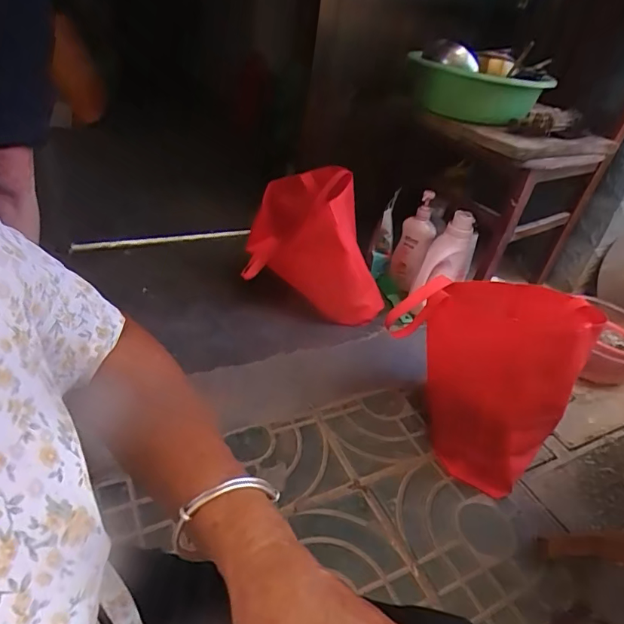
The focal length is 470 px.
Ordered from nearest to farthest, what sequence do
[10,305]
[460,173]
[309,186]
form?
[10,305], [309,186], [460,173]

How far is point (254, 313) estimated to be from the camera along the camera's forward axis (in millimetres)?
1020

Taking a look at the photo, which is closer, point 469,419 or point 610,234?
point 469,419

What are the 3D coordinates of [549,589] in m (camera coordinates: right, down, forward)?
(0.367, 0.429, 0.722)

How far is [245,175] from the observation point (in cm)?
159.5

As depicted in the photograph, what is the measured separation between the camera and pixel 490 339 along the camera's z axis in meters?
0.815

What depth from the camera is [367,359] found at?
1.051 metres

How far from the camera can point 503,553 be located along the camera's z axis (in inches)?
29.64

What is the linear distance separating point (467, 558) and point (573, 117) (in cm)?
92.2

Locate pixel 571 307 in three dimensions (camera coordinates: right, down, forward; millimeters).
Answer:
(451, -7, 812)

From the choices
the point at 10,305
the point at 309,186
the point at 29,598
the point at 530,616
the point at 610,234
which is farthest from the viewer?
the point at 610,234

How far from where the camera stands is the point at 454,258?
1.159m

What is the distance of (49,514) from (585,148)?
3.861 ft

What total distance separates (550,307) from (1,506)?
32.61 inches

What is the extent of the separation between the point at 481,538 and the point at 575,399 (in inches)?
19.78

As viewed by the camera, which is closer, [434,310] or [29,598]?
[29,598]

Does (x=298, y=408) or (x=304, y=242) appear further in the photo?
(x=304, y=242)

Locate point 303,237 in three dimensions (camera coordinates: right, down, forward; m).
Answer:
(-0.019, -0.166, 1.045)

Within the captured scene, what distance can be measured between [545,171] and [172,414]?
0.946m

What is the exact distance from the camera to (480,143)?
970mm

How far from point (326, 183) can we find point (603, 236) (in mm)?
850

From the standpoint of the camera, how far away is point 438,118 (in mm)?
977

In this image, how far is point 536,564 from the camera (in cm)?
74.6
